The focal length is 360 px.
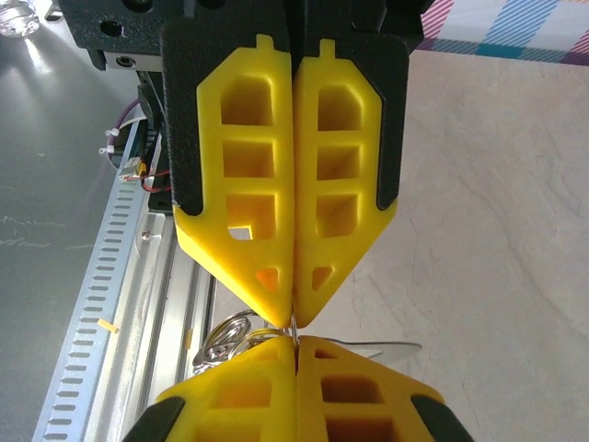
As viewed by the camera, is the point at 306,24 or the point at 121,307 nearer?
the point at 306,24

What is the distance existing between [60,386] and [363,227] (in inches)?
14.28

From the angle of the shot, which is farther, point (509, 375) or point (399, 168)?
point (509, 375)

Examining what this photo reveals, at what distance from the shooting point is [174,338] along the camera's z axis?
355 mm

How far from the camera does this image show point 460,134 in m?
0.528

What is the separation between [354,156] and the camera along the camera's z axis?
3.28 inches

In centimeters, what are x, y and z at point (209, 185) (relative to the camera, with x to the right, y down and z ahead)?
(-1.6, -0.7, 7.3)

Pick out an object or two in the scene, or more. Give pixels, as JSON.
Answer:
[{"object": "keyring", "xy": [225, 339]}]

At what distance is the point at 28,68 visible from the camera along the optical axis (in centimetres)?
51.1

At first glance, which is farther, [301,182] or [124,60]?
[124,60]

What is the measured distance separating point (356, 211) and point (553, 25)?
0.799m

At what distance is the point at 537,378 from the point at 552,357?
1.22 inches

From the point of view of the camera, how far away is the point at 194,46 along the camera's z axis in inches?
2.71

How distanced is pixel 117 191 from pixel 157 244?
0.089 meters

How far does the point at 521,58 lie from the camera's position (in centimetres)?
69.1

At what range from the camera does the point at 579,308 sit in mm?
410

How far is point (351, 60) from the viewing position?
79 millimetres

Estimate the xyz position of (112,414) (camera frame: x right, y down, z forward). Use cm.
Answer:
(-15.8, 17.1, 31.8)
